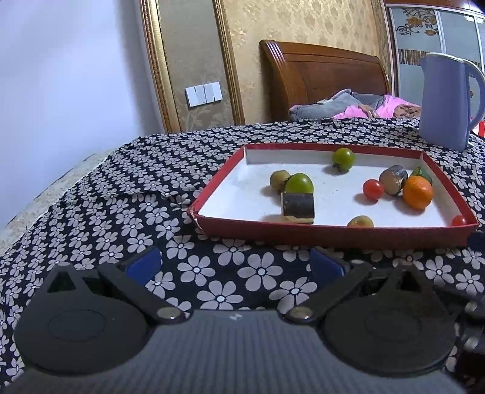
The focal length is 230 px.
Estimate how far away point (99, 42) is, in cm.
67.4
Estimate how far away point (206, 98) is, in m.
0.968
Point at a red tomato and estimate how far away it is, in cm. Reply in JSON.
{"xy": [372, 189], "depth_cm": 23.9}
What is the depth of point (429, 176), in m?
0.227
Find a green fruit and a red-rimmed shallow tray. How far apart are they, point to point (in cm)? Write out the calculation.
Green fruit: at (299, 182), depth ≈ 25.9 cm
Red-rimmed shallow tray: at (238, 205), depth ≈ 28.3 cm
Gap across the image ≈ 7.6 cm
Depth gap = 28.3 - 25.9 = 2.4 cm
Distance = √(gap across the image² + depth gap²) = √(7.6² + 2.4²) = 8.0 cm
